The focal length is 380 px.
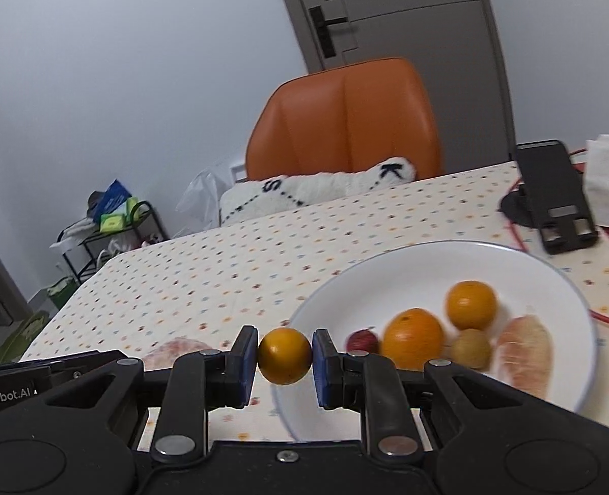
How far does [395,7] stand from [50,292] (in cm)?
237.9

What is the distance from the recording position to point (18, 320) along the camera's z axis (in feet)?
7.500

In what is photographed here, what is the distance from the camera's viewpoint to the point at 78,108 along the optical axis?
5.603ft

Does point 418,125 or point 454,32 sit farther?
point 454,32

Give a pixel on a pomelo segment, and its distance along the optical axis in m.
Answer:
(523,359), 0.192 m

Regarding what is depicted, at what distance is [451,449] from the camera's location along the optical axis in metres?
0.054

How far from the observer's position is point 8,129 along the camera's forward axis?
178.2 cm

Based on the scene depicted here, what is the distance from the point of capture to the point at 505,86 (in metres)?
1.454

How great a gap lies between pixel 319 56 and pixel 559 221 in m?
1.467

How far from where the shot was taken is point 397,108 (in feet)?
2.311

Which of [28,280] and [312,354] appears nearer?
[312,354]

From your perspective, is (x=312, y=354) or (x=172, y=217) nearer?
(x=312, y=354)

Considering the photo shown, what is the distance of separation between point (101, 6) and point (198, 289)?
1.822m

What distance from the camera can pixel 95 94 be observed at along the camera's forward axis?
1.667m

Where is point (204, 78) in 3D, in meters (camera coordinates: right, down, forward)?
(-0.458, -0.788, 1.610)

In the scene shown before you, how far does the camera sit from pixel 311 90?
839 millimetres

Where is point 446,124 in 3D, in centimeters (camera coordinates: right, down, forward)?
(66.0, -56.3, 160.7)

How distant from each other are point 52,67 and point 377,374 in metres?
2.291

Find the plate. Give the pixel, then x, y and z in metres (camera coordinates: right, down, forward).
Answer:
[378, 276], at (0.060, 0.023, 0.302)
